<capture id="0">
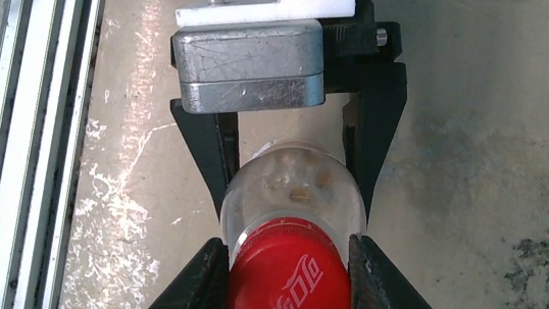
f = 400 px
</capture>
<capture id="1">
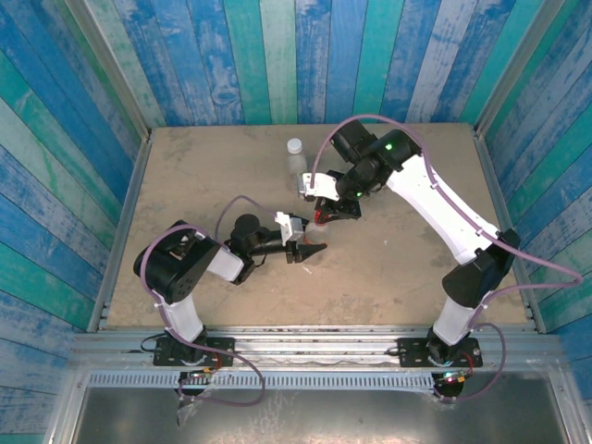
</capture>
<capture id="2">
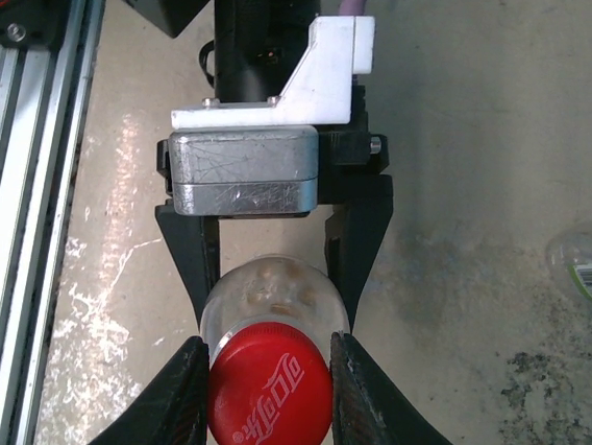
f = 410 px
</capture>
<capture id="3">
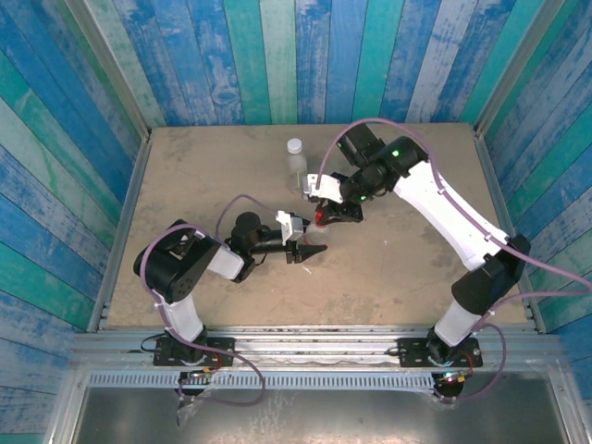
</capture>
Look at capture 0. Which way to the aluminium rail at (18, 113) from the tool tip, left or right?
left
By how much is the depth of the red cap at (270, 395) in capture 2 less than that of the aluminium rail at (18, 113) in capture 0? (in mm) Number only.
258
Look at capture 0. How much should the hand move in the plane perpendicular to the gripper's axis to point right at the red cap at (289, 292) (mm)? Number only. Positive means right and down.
(0, 3)
